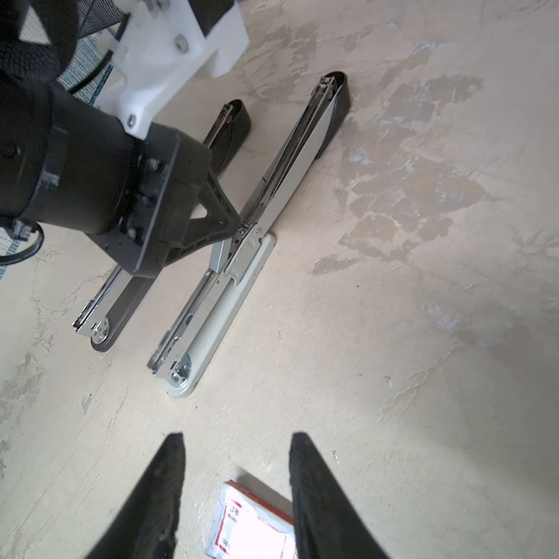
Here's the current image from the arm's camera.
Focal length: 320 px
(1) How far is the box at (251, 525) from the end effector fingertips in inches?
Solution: I'd put it at 5.3 in.
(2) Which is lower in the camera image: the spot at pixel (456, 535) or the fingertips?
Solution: In the camera image, the spot at pixel (456, 535) appears lower than the fingertips.
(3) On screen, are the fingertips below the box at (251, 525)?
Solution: No.
